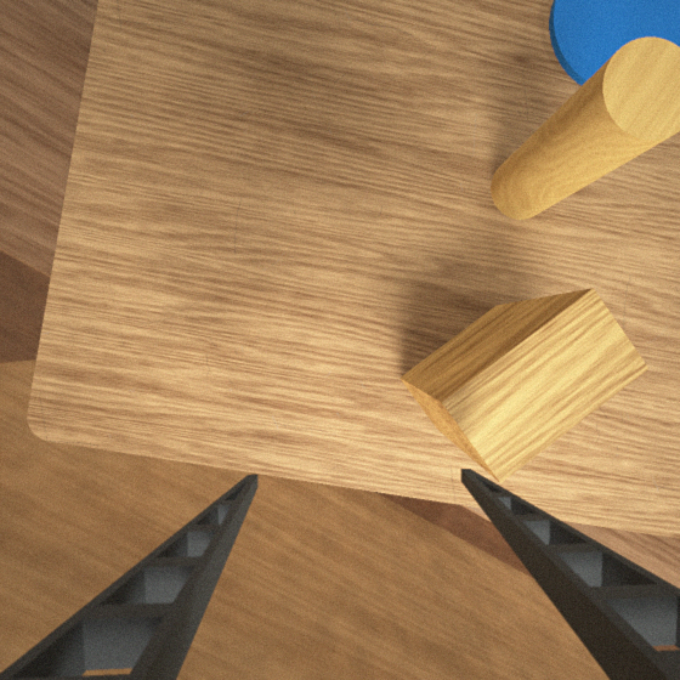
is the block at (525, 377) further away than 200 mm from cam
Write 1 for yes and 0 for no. 0
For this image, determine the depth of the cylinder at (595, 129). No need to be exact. Approximately 121 mm
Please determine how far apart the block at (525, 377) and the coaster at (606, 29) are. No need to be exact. Approximately 262 mm
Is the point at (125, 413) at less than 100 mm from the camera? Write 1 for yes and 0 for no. 0
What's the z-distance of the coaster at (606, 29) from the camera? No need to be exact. Approximately 191 mm
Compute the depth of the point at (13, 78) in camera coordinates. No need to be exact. Approximately 178 mm
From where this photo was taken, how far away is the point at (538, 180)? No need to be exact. Approximately 157 mm
